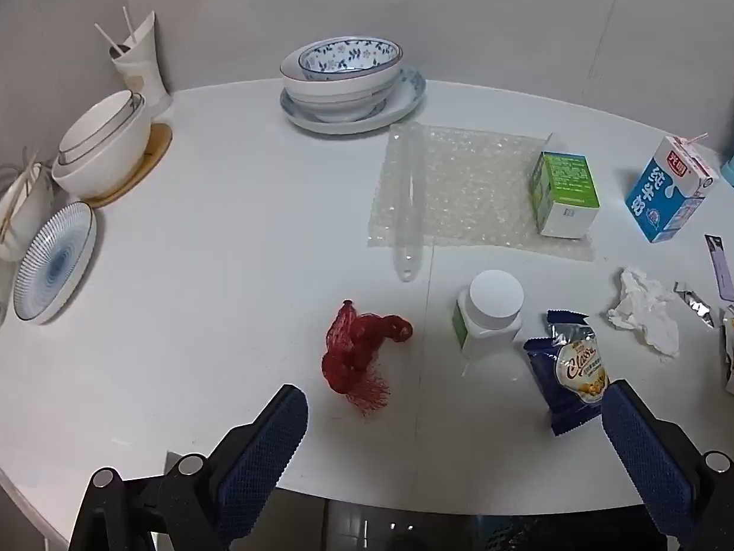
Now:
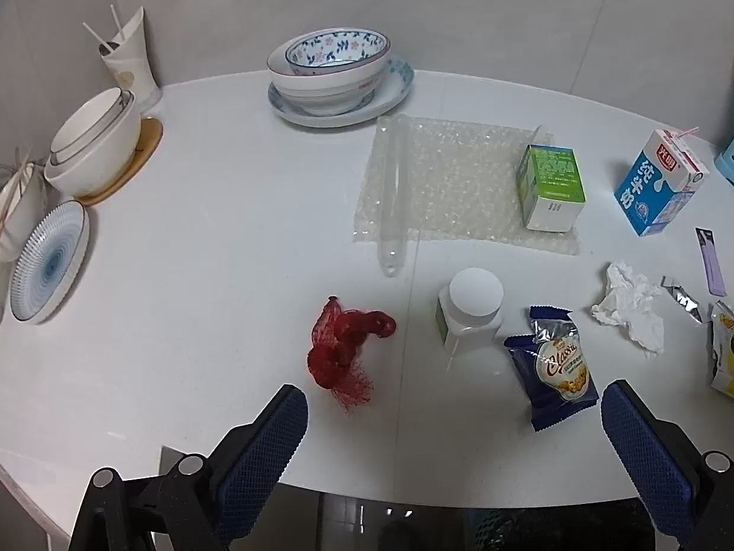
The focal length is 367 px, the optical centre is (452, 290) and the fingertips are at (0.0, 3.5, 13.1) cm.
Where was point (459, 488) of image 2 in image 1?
[479, 494]
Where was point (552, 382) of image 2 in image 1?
[572, 385]
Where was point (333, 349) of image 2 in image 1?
[349, 353]
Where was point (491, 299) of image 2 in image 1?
[511, 300]
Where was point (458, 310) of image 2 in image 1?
[478, 312]
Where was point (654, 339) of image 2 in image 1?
[669, 343]
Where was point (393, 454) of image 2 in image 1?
[412, 459]
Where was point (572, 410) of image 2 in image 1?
[592, 413]
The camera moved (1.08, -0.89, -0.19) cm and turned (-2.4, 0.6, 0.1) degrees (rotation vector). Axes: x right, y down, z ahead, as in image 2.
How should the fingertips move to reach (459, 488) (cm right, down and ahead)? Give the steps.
In image 1: (479, 494)
Lens distortion: too large to triangulate
Depth: about 24.0 cm
Right of the camera: about 0.6 cm
Down from the camera: about 14.4 cm
Offset = (right, down, depth) - fingertips = (0.6, 14.4, 24.0) - (0.0, 3.5, 13.1) = (0.6, 10.9, 10.9) cm
Between the fingers? no
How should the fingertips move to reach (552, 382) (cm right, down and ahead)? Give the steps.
In image 1: (572, 385)
Lens distortion: too large to triangulate
Depth: about 25.0 cm
Right of the camera: about 7.2 cm
Down from the camera: about 6.6 cm
Offset = (right, down, depth) - fingertips = (7.2, 6.6, 25.0) - (0.0, 3.5, 13.1) = (7.2, 3.1, 11.9) cm
Between the fingers? no
